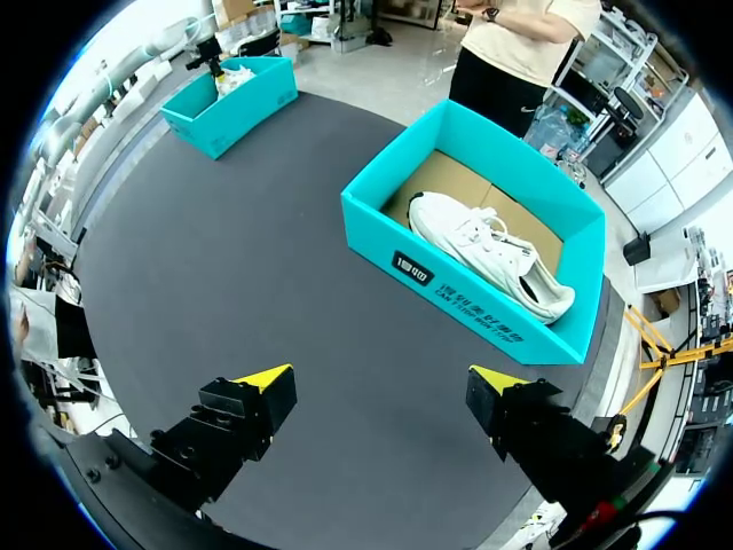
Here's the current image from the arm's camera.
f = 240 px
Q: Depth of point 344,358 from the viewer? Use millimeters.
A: 339 mm.
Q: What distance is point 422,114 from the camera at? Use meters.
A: 1.594 m.
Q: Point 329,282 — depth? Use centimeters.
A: 36.9 cm.
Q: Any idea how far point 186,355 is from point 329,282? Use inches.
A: 12.1 in.
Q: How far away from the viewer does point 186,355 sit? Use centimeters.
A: 31.3 cm.
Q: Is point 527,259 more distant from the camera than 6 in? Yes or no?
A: Yes.
